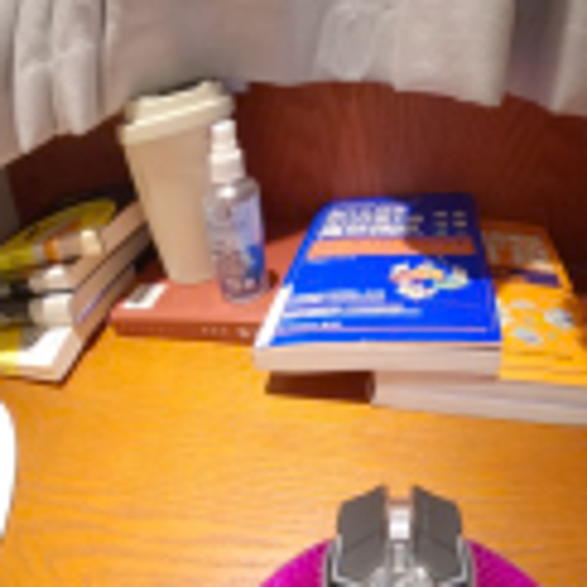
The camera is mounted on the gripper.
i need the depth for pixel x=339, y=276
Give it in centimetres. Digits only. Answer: 29.4
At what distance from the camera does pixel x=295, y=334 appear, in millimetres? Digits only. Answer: 254
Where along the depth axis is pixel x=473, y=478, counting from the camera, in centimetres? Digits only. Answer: 20.6
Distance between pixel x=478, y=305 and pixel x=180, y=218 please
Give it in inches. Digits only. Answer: 9.1
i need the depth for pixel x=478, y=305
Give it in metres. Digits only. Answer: 0.237
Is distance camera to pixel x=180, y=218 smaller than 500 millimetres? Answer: Yes.
